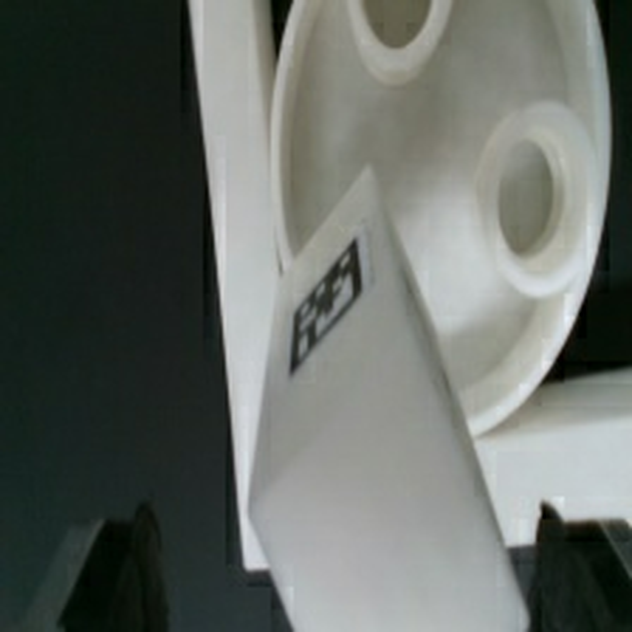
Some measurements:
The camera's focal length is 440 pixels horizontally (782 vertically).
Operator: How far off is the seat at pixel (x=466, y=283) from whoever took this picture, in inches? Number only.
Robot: 6.2
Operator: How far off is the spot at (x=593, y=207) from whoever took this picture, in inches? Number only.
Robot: 5.2
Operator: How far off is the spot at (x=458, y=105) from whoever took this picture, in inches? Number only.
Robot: 6.1
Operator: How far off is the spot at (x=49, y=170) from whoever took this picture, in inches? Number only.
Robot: 7.2
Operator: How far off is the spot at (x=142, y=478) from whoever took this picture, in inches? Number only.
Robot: 7.4
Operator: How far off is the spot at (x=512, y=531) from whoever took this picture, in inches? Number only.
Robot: 5.6
